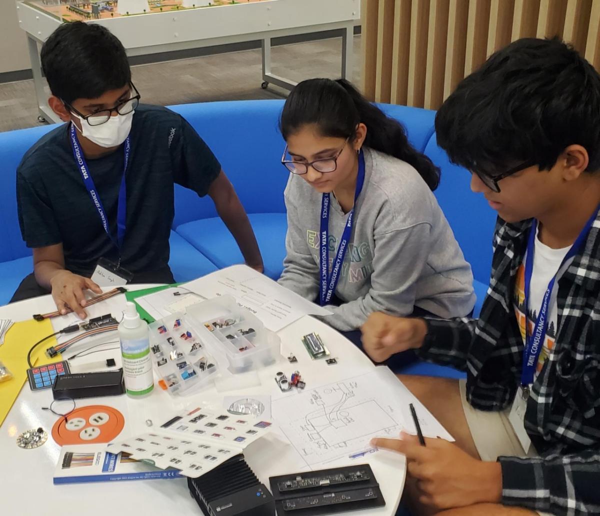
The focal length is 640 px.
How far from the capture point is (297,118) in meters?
1.77

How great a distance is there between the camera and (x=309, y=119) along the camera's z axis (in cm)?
176

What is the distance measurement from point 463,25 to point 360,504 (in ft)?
7.93

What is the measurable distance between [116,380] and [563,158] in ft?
3.15

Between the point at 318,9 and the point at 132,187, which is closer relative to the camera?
the point at 132,187

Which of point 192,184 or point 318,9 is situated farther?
point 318,9

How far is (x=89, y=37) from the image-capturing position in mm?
1911

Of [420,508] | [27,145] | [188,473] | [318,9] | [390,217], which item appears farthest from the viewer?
[318,9]

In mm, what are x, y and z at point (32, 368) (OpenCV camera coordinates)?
(-574, 237, 1374)

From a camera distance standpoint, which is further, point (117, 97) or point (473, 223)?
point (473, 223)

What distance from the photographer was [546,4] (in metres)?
2.45

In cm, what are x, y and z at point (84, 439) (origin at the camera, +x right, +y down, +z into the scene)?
(-40, 34, 119)

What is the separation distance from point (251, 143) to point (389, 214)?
151 cm

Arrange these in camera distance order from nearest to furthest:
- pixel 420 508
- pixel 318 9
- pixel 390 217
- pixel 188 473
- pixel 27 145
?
1. pixel 188 473
2. pixel 420 508
3. pixel 390 217
4. pixel 27 145
5. pixel 318 9

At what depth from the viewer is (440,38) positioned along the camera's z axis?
9.72 feet

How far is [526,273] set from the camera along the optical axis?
1378 mm

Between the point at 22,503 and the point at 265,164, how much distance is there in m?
2.34

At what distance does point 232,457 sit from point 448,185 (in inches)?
71.6

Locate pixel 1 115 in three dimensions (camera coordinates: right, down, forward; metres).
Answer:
(-2.67, -1.27, 5.73)

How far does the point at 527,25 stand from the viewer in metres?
2.58

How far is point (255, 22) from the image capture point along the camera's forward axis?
16.5ft

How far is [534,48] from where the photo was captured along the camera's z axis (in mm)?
1161

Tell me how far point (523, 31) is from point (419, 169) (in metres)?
0.99
